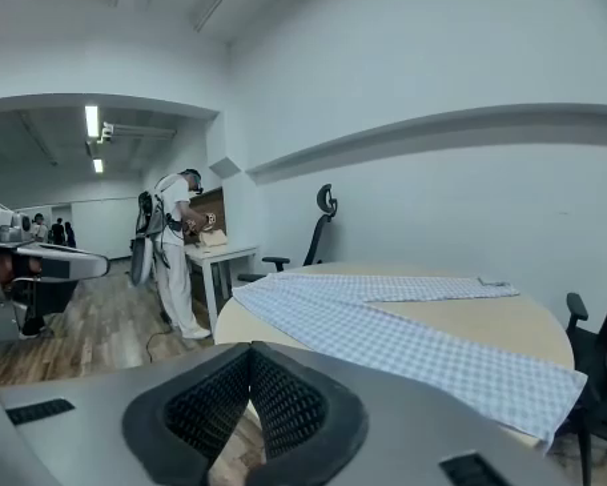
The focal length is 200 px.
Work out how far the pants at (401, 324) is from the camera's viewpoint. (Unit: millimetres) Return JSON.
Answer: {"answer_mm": 454}
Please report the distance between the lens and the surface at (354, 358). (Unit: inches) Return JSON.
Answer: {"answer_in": 14}
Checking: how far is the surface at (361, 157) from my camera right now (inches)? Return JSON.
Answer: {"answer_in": 54}
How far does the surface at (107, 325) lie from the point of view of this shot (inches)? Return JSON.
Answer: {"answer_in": 55}
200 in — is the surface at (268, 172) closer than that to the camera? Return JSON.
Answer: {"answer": true}
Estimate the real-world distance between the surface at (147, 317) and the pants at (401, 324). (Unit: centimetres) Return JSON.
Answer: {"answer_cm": 239}
